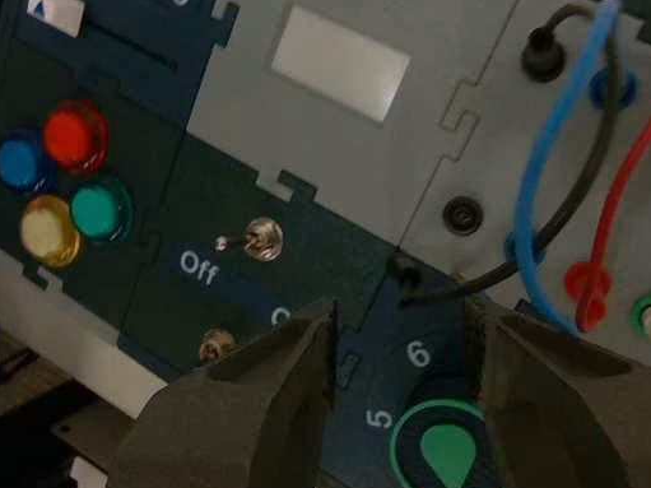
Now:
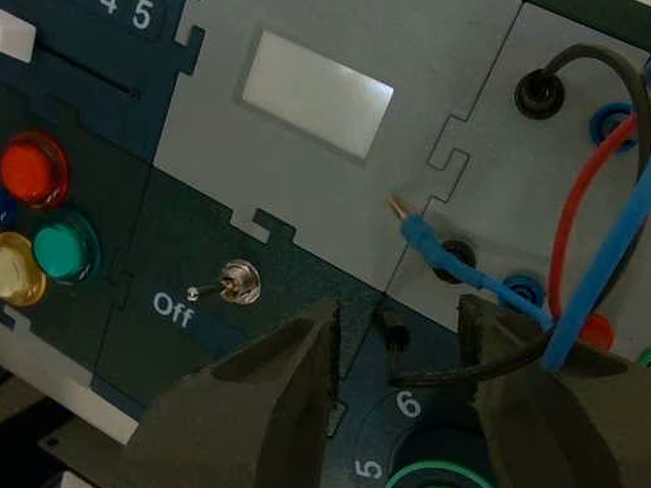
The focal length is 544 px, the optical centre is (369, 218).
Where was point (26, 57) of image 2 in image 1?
[73, 31]
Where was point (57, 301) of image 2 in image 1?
[90, 261]
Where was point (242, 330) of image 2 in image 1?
[263, 286]
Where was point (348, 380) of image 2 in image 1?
[362, 332]
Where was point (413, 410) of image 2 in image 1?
[423, 360]
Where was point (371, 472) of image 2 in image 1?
[381, 421]
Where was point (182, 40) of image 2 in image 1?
[218, 15]
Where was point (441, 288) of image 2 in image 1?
[450, 241]
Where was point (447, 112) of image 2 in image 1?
[459, 77]
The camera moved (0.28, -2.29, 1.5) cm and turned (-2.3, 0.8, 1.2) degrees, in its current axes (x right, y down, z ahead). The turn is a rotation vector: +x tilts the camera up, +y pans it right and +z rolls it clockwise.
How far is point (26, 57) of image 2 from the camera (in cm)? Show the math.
Same point in image 1: (73, 31)
Lens distortion: small
Without the rotation = (73, 31) rotated by (2.3, -0.8, -1.2) degrees = (54, 11)
Disparity in y = 11 - 57 = -46 px
Pixels from centre = 11 - 218 = -207 px
Depth = (focal length * move down - pixels from centre * move ahead) / disparity = (544 * (-2.29) - (-207) * 1.5) / (-46) = (-1245.76 - (-310.5)) / (-46) = -935.26 / (-46) = 20.3 cm
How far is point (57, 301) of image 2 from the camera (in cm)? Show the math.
Same point in image 1: (90, 261)
Lens distortion: small
Without the rotation = (90, 261) rotated by (2.3, -0.8, -1.2) degrees = (82, 245)
Disparity in y = 245 - 301 = -56 px
Pixels from centre = 245 - 218 = 27 px
Depth = (focal length * move down - pixels from centre * move ahead) / disparity = (544 * (-2.29) - 27 * 1.5) / (-56) = (-1245.76 - 40.5) / (-56) = -1286.26 / (-56) = 23.0 cm
